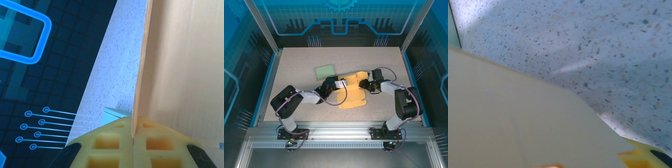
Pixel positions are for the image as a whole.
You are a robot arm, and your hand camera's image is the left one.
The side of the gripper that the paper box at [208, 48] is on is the right.
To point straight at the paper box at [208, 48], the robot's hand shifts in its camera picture up.
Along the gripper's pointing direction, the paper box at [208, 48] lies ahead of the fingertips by 2.4 in.
